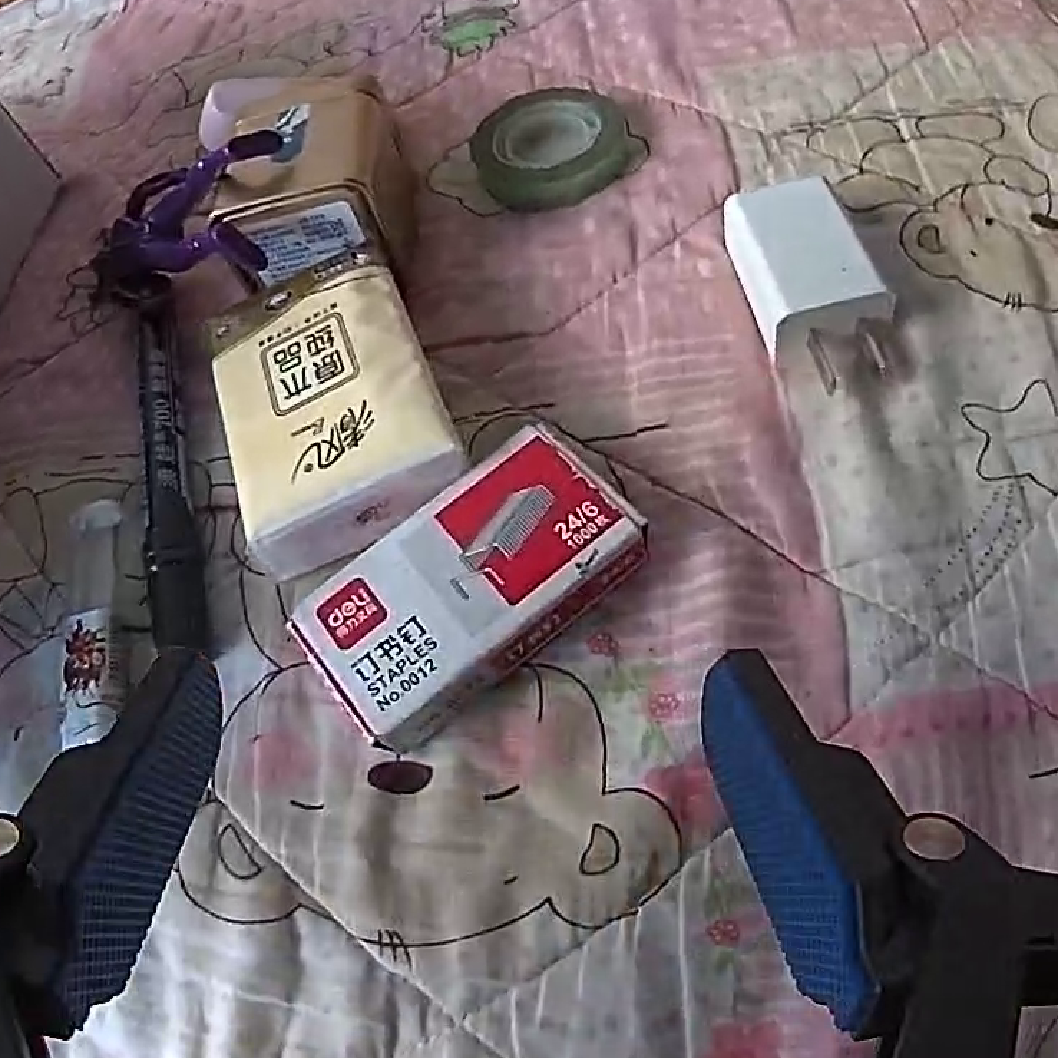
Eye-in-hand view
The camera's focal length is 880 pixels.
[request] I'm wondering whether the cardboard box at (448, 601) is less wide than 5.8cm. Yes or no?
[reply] Yes.
